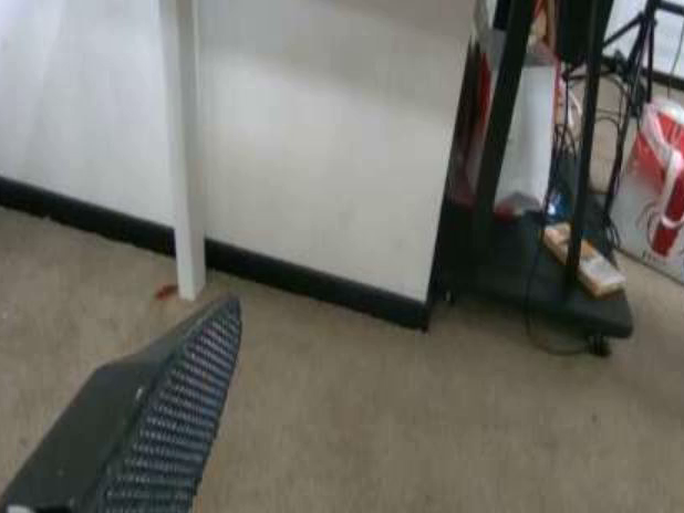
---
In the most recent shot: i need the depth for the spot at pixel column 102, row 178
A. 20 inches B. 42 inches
B.

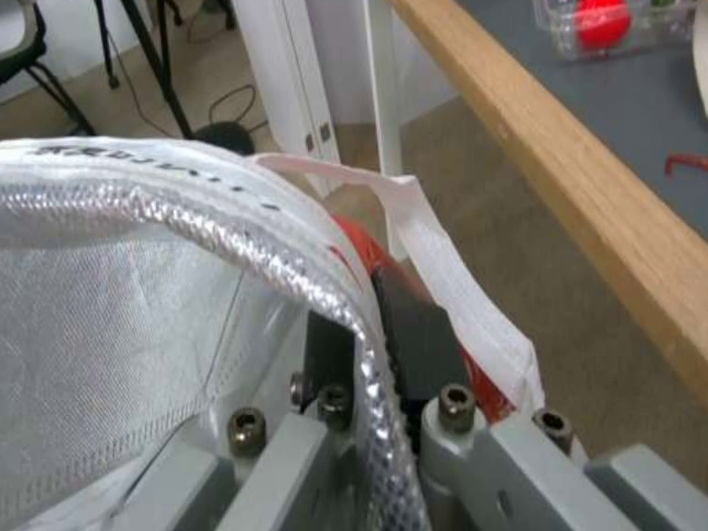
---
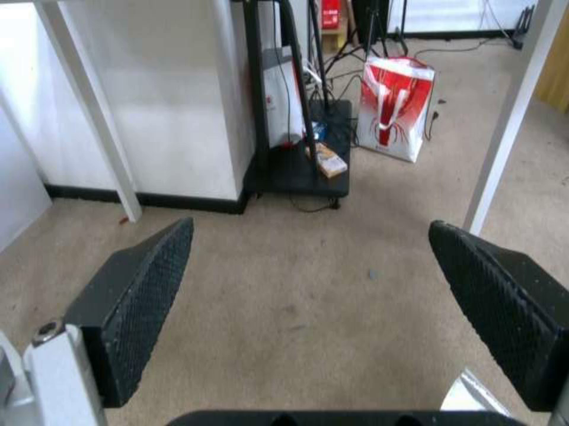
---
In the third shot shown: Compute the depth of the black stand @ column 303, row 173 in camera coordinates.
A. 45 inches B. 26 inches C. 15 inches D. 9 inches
A.

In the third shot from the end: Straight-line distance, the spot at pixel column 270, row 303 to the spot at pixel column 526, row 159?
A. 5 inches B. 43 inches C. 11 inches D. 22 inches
D.

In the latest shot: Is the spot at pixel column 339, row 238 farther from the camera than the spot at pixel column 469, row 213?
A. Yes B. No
A.

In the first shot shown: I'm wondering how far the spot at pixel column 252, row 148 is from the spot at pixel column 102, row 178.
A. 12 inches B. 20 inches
A.

